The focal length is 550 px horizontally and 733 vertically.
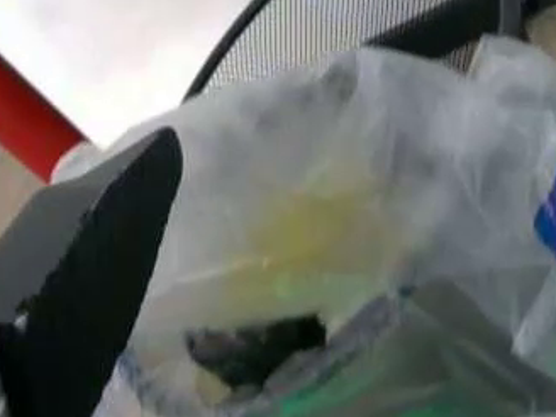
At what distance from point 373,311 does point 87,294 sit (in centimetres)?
10.6

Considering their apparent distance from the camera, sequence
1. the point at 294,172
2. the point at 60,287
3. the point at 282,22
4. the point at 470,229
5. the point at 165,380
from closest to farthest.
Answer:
the point at 60,287 → the point at 470,229 → the point at 294,172 → the point at 165,380 → the point at 282,22

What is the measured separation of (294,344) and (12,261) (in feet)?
0.393

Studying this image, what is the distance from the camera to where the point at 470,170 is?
14.7 centimetres

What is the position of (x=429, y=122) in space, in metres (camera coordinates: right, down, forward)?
(0.045, -0.019, 0.158)

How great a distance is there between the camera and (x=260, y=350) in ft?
0.650

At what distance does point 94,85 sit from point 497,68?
0.792 m

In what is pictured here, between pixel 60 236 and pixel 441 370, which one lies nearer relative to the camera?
pixel 60 236

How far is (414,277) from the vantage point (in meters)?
0.167

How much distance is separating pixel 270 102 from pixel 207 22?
1.850ft

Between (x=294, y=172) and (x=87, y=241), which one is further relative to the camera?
(x=294, y=172)

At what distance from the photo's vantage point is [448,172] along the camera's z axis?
0.502ft

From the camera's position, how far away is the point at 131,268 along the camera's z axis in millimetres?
103

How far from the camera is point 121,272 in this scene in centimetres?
9.9

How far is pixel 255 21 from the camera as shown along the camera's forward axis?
36.5 cm

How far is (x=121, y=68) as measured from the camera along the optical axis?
0.833 meters

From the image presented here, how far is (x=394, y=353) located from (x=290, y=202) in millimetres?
50

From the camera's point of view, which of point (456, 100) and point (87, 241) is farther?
point (456, 100)

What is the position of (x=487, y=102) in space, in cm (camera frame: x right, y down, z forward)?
(6.0, -2.3, 15.0)

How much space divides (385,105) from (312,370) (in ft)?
0.233

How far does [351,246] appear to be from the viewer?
0.572 ft

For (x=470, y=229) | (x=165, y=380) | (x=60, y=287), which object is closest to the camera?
(x=60, y=287)

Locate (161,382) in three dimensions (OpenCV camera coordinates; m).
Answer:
(-0.044, 0.050, 0.228)
